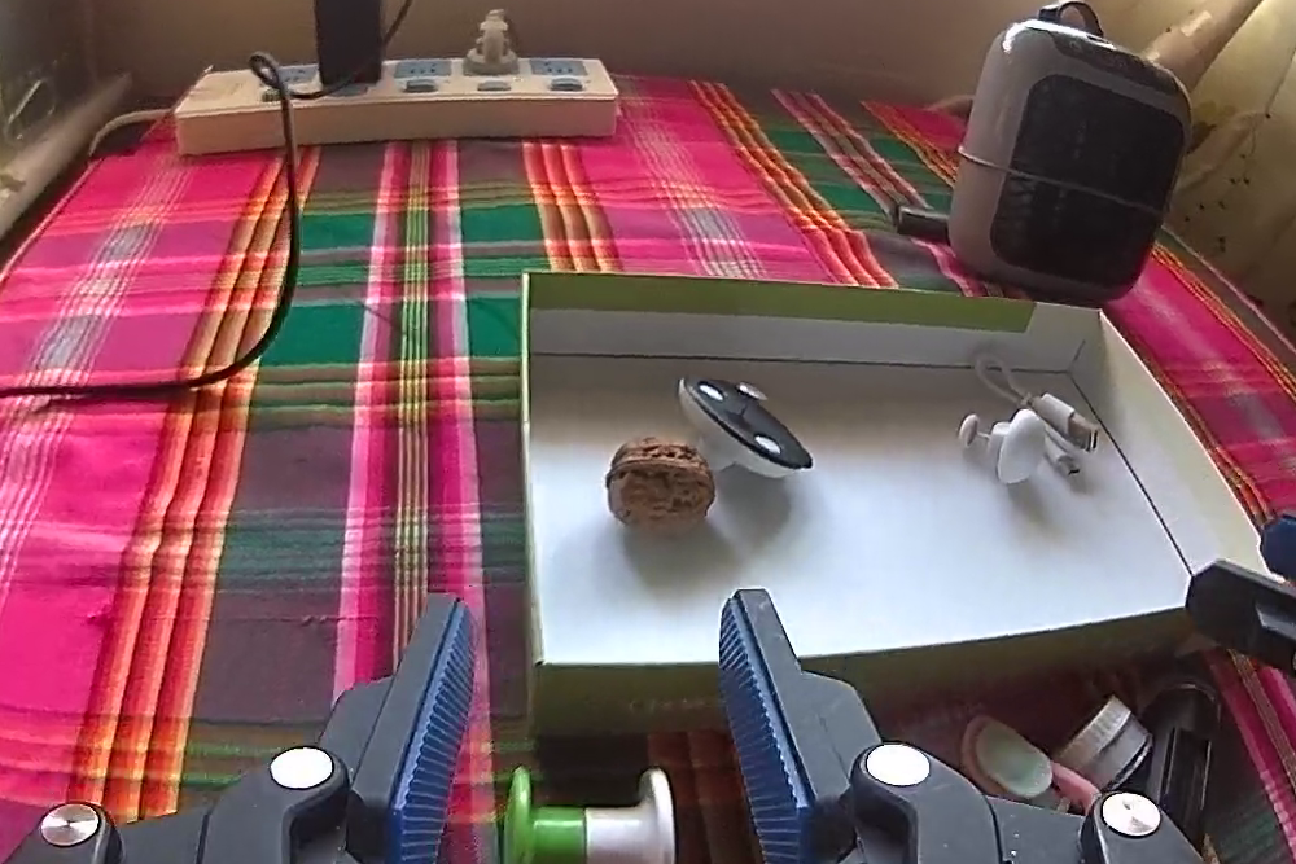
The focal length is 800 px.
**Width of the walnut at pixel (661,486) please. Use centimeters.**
3.0 cm

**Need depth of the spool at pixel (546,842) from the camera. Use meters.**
0.137 m

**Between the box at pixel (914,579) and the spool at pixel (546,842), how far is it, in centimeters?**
13.8 cm

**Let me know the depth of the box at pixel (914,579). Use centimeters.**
22.1 cm

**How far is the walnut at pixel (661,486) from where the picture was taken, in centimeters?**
21.3 cm

